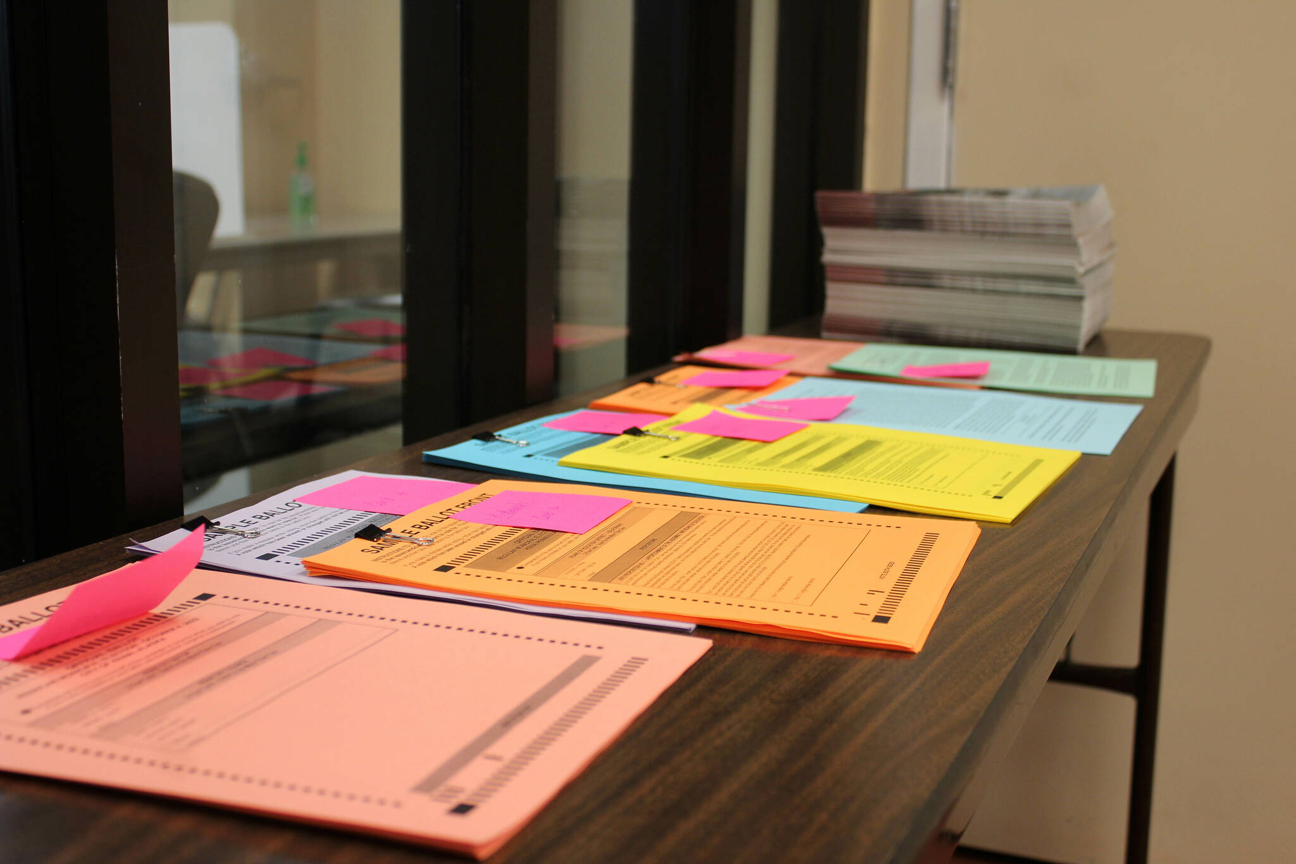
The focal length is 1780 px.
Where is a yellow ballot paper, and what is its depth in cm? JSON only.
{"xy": [688, 564], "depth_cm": 77.3}
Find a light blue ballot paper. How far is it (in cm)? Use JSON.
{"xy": [571, 442], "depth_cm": 100.1}
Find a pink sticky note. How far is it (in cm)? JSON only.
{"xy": [543, 511], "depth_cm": 84.6}
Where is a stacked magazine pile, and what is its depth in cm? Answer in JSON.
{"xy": [968, 266], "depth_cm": 141.1}
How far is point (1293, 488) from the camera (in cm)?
171.4
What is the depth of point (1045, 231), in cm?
135.9
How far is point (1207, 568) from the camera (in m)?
1.753
